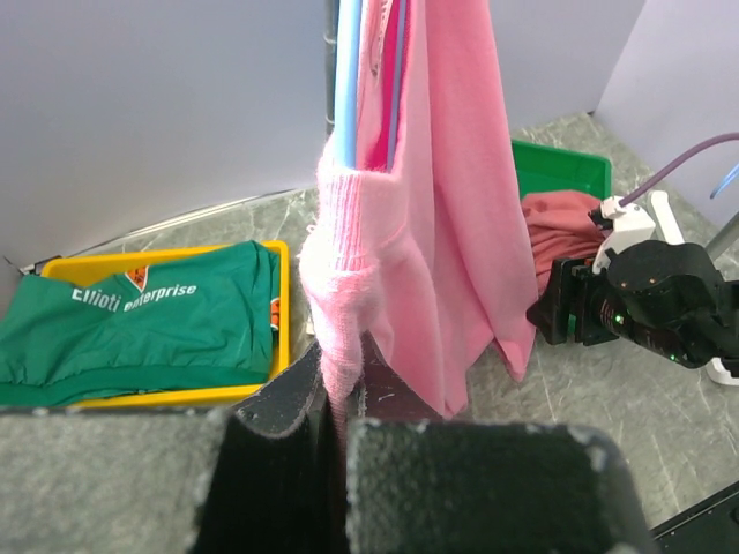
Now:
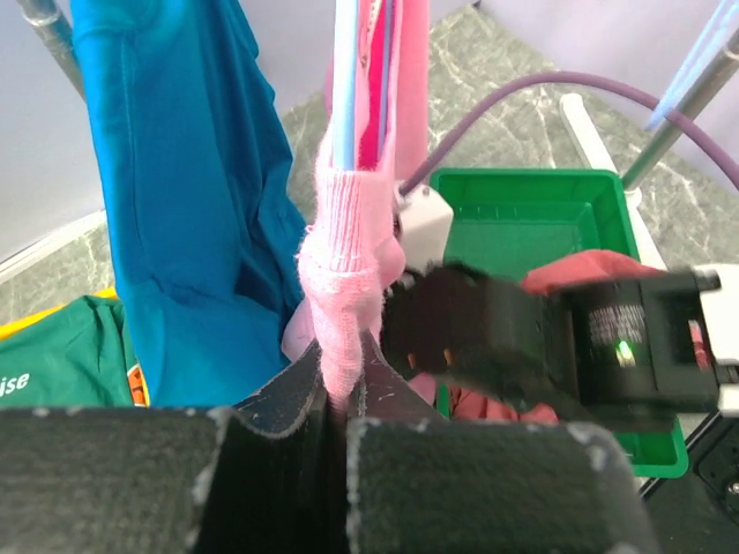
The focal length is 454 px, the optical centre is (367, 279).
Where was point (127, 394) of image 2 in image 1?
[267, 316]
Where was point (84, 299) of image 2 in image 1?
[252, 243]
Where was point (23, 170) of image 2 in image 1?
[234, 147]
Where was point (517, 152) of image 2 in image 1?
hidden
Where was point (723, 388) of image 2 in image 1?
out of view
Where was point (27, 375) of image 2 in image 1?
[195, 287]
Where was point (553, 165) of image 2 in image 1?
hidden
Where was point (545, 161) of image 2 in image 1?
hidden
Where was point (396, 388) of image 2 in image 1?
on the gripper
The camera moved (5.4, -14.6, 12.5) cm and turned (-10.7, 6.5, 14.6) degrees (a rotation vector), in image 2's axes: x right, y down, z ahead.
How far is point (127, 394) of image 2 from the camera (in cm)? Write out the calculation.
Match in image 1: (267, 316)
Lens distortion: small
Corrected for the turn = (267, 316) rotated by (10.7, -6.5, -14.6) degrees = (214, 263)
Disparity in y = 263 - 394 = -131 px
Pixels from centre = 263 - 279 = -16 px
Depth = (focal length · move down - pixels from centre · move ahead) / disparity = (454 · (-14.6) - (-16) · 12.5) / (-131) = (-6628.4 - (-200)) / (-131) = -6428.4 / (-131) = 49.1 cm
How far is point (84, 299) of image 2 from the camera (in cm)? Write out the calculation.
Match in image 1: (252, 243)
Lens distortion: small
Corrected for the turn = (252, 243) rotated by (10.7, -6.5, -14.6) degrees = (175, 193)
Disparity in y = 193 - 299 = -106 px
Pixels from centre = 193 - 279 = -86 px
Depth = (focal length · move down - pixels from centre · move ahead) / disparity = (454 · (-14.6) - (-86) · 12.5) / (-106) = (-6628.4 - (-1075)) / (-106) = -5553.4 / (-106) = 52.4 cm
